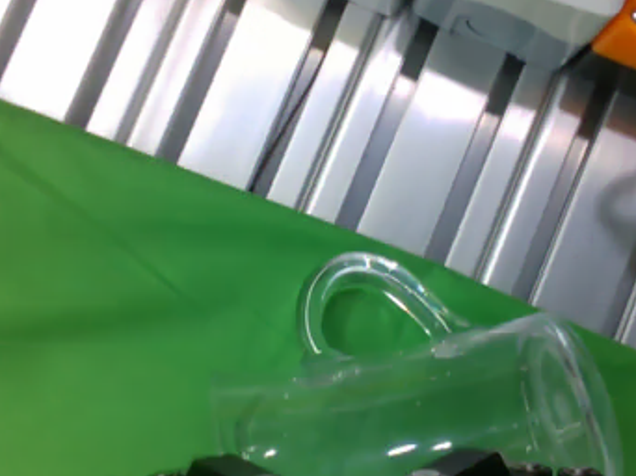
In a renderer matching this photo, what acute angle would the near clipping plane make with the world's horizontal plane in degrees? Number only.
4
